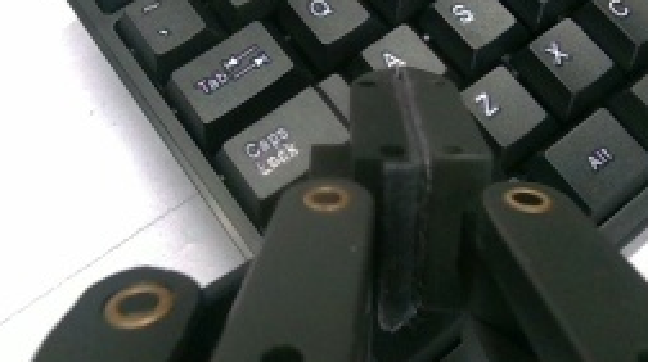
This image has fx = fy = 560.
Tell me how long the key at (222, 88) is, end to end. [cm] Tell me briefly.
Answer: I make the key at (222, 88) about 2.4 cm.
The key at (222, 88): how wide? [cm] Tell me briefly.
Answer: Something like 1.6 cm.
